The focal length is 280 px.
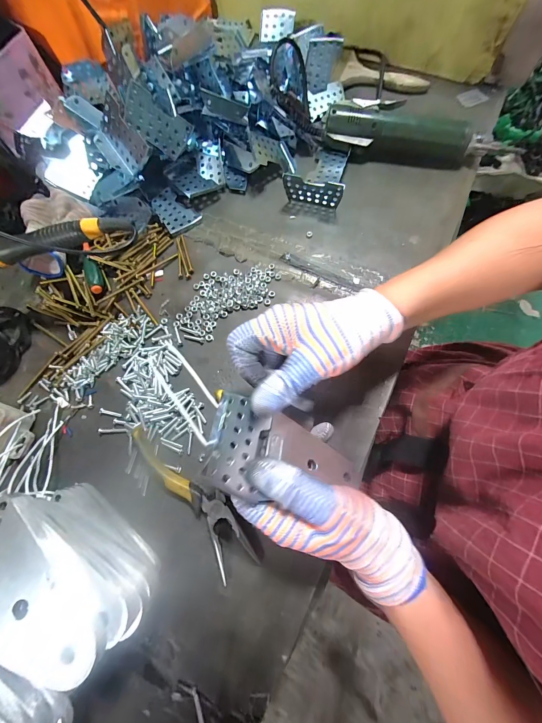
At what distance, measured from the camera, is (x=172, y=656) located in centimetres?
22.3

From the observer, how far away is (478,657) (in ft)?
0.592

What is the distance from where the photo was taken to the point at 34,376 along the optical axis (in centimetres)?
29.7

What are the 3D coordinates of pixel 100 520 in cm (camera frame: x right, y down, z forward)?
(-13.4, 12.5, 22.2)

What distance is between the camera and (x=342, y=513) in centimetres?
17.4

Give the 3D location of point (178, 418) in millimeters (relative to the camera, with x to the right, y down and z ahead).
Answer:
(-91, 56, 279)

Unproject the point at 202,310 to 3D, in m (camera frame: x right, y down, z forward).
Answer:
(-0.076, -0.057, 0.316)

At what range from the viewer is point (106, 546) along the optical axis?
0.195 metres

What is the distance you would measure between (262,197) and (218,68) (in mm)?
168

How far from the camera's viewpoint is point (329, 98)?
41.0 centimetres

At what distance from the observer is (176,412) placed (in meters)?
0.280

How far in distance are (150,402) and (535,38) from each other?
2.178ft

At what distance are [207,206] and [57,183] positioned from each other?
0.174 metres

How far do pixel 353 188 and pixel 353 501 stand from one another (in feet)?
1.233

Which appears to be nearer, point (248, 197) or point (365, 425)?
point (365, 425)

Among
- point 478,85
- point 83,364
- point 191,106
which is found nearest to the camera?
point 83,364

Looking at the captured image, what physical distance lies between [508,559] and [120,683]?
0.974 ft

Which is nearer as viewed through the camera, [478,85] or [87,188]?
[87,188]

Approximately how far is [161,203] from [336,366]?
32.3cm

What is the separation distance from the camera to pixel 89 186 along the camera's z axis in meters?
0.348

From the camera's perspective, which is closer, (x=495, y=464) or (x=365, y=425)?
(x=495, y=464)

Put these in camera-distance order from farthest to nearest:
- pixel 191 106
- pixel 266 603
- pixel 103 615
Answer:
1. pixel 191 106
2. pixel 266 603
3. pixel 103 615

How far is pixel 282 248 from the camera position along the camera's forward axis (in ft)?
1.133
